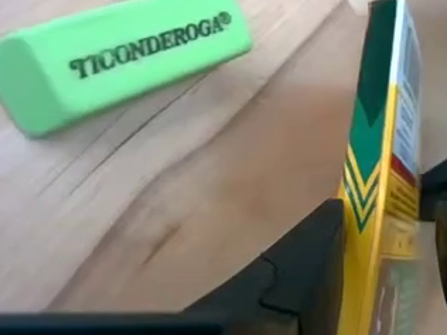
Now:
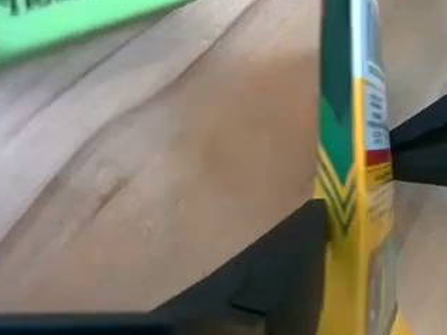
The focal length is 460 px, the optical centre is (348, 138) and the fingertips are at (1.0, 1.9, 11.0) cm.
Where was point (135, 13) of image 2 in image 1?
[186, 70]
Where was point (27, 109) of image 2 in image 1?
[89, 163]
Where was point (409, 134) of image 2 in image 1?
[442, 176]
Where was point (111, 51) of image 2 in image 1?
[164, 106]
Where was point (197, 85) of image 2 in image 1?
[241, 133]
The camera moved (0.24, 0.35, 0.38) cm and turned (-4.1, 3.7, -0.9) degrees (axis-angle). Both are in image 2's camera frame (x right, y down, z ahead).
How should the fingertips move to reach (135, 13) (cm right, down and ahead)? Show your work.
Same point in image 1: (186, 70)
Lens distortion: small
Without the rotation = (186, 70) rotated by (4.1, -3.7, 0.9) degrees = (151, 31)
Parallax in y = 31 - 13 = 18 px
Pixels from centre = 31 - 138 = -107 px
Depth = (focal length * move down - pixels from centre * move ahead) / parallax = (460 * 0.35 - (-107) * 0.38) / 18 = (161 - (-40.66)) / 18 = 201.66 / 18 = 11.2 cm
Right of the camera = (x - centre x) * depth / focal length = (135 - 348) * 11.2 / 460 = -5.2 cm
Down from the camera = (y - centre y) * depth / focal length = (13 - 138) * 11.2 / 460 = -3.0 cm
From the fingertips = (right, down, depth) - fingertips = (-5.2, -3.0, 11.2) - (1.0, 1.9, 11.0) = (-6.2, -4.9, 0.2) cm
If I closed now, would that point be between the fingertips? no
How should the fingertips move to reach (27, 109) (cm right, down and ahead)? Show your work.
Same point in image 1: (89, 163)
Lens distortion: small
Without the rotation = (89, 163) rotated by (4.1, -3.7, 0.9) degrees = (49, 126)
Parallax in x = 49 - 27 = 22 px
Pixels from centre = 49 - 348 = -299 px
Depth = (focal length * move right - pixels from centre * move ahead) / parallax = (460 * 0.24 - (-299) * 0.38) / 22 = (110.4 - (-113.62)) / 22 = 224.02 / 22 = 10.2 cm
Right of the camera = (x - centre x) * depth / focal length = (27 - 348) * 10.2 / 460 = -7.1 cm
Down from the camera = (y - centre y) * depth / focal length = (109 - 138) * 10.2 / 460 = -0.6 cm
From the fingertips = (right, down, depth) - fingertips = (-7.1, -0.6, 10.2) - (1.0, 1.9, 11.0) = (-8.1, -2.5, -0.8) cm
If I closed now, would that point be between the fingertips? no
